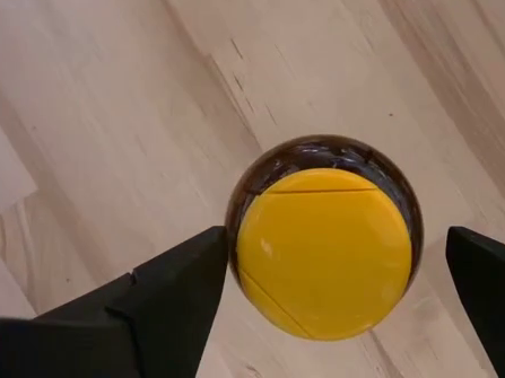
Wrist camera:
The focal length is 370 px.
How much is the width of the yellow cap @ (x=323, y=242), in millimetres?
46 millimetres

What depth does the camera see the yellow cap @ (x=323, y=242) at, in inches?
3.7 inches

